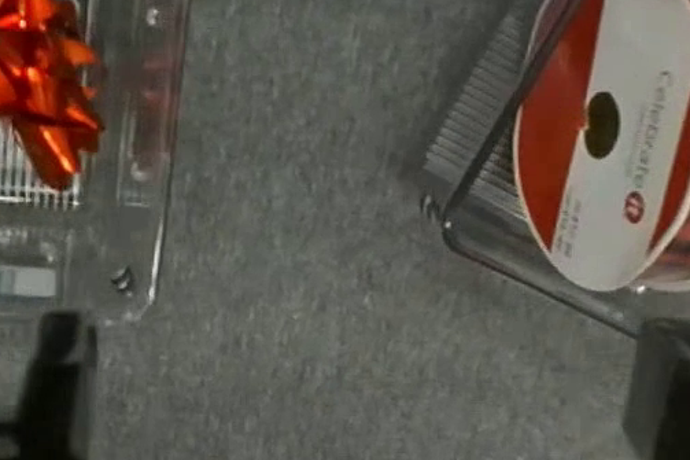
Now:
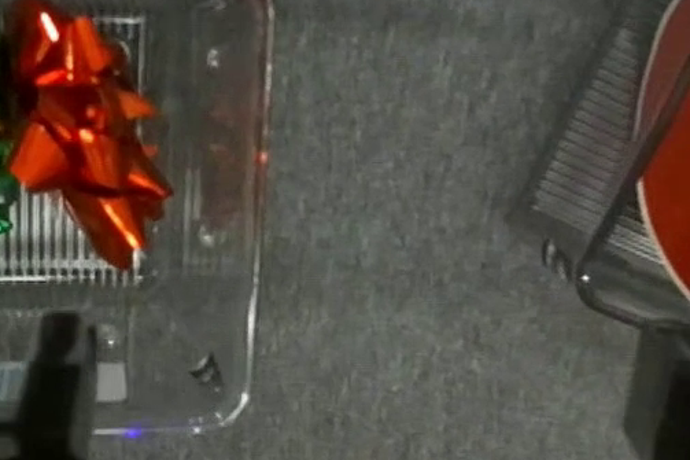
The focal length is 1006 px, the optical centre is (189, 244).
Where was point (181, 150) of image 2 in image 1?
[119, 95]
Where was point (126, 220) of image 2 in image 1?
[63, 147]
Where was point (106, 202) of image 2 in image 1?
[45, 130]
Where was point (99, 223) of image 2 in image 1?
[40, 148]
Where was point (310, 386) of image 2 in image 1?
[222, 310]
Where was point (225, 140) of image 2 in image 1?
[158, 89]
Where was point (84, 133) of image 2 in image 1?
[31, 71]
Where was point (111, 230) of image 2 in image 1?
[50, 155]
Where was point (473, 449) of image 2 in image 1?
[362, 375]
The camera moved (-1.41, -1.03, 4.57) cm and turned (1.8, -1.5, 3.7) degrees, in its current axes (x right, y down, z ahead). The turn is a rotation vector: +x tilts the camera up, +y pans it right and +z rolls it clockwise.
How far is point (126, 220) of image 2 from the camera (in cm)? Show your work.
Same point in image 1: (63, 147)
Lens distortion: small
With the camera's turn undone = (63, 147) rotated by (-1.8, 1.5, -3.7) degrees = (85, 186)
Shift in x = 85 − 126 = -41 px
Pixels from centre = 85 − 189 = -104 px
Depth = (focal length × move right − pixels from centre × move ahead) ÷ shift = (1006 × (-1.41) − (-104) × 4.57) ÷ (-41) = (-1418.46 − (-475.28)) ÷ (-41) = -943.18 ÷ (-41) = 23.0 cm
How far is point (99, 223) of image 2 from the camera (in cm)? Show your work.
Same point in image 1: (40, 148)
Lens distortion: small
With the camera's turn undone = (40, 148) rotated by (-1.8, 1.5, -3.7) degrees = (62, 189)
Shift in x = 62 − 99 = -37 px
Pixels from centre = 62 − 189 = -127 px
Depth = (focal length × move right − pixels from centre × move ahead) ÷ shift = (1006 × (-1.41) − (-127) × 4.57) ÷ (-37) = (-1418.46 − (-580.39)) ÷ (-37) = -838.07 ÷ (-37) = 22.7 cm
